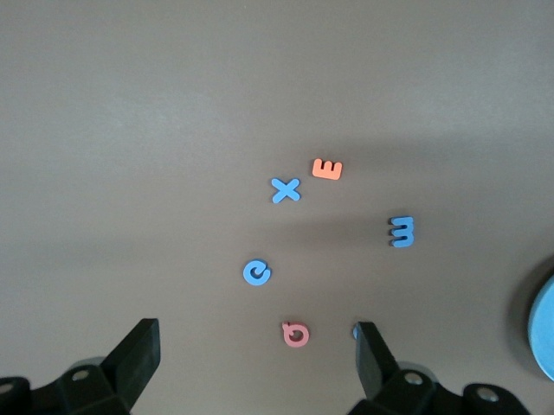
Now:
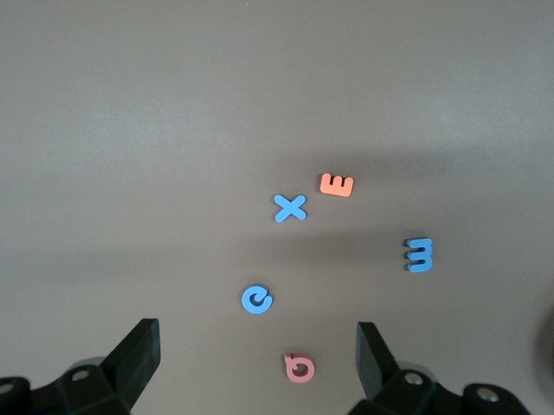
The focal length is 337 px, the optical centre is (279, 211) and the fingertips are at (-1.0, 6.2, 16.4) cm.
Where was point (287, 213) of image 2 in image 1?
[283, 195]
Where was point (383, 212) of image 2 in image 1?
[369, 193]
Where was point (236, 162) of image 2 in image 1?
[237, 150]
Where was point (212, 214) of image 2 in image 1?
[216, 197]
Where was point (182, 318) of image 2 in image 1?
[188, 291]
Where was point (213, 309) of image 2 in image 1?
[217, 282]
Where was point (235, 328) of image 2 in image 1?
[236, 299]
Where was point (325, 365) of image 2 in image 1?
[318, 331]
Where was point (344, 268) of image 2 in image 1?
[334, 244]
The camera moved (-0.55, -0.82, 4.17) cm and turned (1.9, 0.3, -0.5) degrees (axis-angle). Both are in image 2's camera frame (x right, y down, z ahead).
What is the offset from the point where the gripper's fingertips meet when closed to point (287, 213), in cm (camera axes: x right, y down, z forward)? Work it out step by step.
In image 1: (283, 195)
Lens distortion: small
With the camera's turn undone = (283, 195) rotated by (-1.9, -0.3, 0.5) degrees = (281, 206)
Parallax in y = 206 - 213 = -7 px, too small to triangulate
Estimated depth ≈ 35.2 cm
Right of the camera = (x - centre x) · depth / focal length = (287 - 279) · 35.2 / 337 = 0.8 cm
Down from the camera = (y - centre y) · depth / focal length = (213 - 211) · 35.2 / 337 = 0.2 cm
From the fingertips = (right, down, depth) - fingertips = (0.8, 0.2, 35.2) - (-1.0, 6.2, 16.4) = (1.8, -6.0, 18.8) cm
If I closed now, would that point be between the fingertips? no
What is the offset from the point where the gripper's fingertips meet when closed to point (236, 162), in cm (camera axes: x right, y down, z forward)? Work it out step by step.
In image 1: (237, 150)
Lens distortion: small
With the camera's turn undone = (237, 150) rotated by (-1.9, -0.3, 0.5) degrees = (236, 161)
Parallax in y = 161 - 162 = -1 px, too small to triangulate
Estimated depth ≈ 34.7 cm
Right of the camera = (x - centre x) · depth / focal length = (236 - 279) · 34.7 / 337 = -4.4 cm
Down from the camera = (y - centre y) · depth / focal length = (162 - 211) · 34.7 / 337 = -5.0 cm
From the fingertips = (right, down, depth) - fingertips = (-4.4, -5.0, 34.7) - (-1.0, 6.2, 16.4) = (-3.4, -11.2, 18.3) cm
If I closed now, would that point be between the fingertips? no
